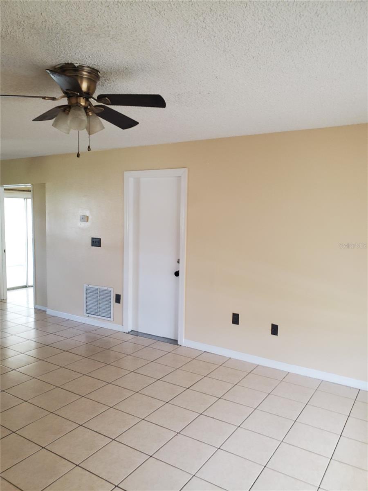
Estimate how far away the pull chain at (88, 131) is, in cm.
220.0
